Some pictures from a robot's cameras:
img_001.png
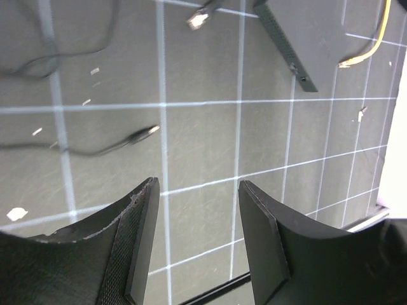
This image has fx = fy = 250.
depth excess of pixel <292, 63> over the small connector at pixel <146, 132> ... 3 inches
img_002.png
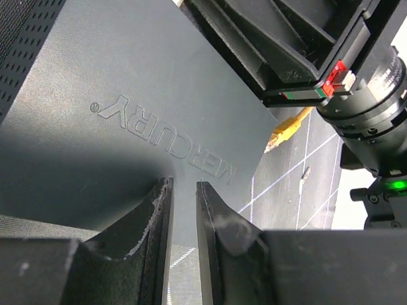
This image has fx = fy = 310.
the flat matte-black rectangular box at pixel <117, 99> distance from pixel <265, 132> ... 5 inches
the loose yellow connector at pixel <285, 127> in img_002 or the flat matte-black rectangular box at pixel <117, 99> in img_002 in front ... the flat matte-black rectangular box
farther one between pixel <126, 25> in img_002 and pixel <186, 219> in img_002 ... pixel <186, 219> in img_002
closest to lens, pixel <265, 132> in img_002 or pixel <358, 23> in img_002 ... pixel <358, 23> in img_002
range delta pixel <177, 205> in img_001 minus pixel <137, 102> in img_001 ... 2 inches
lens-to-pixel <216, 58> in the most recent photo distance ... 6 inches
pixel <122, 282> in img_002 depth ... 2 inches
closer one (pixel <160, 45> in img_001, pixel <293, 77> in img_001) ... pixel <160, 45> in img_001
